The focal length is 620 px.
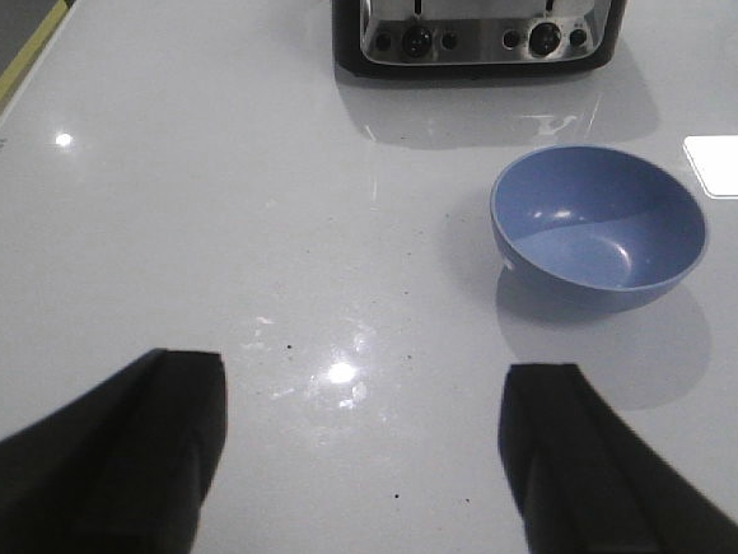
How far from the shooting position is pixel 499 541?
12.89 inches

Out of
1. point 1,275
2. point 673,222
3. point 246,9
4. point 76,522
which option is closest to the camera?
point 76,522

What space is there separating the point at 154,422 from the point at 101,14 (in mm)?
738

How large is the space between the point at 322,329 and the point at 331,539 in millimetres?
133

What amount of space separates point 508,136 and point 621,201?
13.0cm

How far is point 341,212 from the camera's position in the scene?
48.7 centimetres

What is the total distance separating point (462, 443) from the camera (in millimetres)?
362

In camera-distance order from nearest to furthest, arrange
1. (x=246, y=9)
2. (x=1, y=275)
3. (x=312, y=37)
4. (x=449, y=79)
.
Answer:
(x=1, y=275)
(x=449, y=79)
(x=312, y=37)
(x=246, y=9)

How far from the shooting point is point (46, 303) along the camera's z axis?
0.435m

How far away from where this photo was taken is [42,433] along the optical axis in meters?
0.083

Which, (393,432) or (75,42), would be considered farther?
(75,42)

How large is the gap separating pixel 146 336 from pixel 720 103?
0.530 m

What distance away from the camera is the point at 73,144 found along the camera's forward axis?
21.64 inches

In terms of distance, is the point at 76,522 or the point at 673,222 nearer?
the point at 76,522

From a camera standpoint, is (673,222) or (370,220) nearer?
(673,222)

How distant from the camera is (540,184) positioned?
456 mm

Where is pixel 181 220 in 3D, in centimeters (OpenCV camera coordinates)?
(-14.5, -4.4, 48.4)

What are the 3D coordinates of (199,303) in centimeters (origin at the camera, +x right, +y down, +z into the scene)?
(-11.7, 1.8, 43.1)

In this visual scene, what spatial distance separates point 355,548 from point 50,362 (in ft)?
0.745

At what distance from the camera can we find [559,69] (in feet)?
1.888

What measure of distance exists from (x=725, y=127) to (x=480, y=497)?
0.408 metres

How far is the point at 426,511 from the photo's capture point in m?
0.338

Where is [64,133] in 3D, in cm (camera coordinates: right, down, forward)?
(-27.3, -12.9, 56.1)
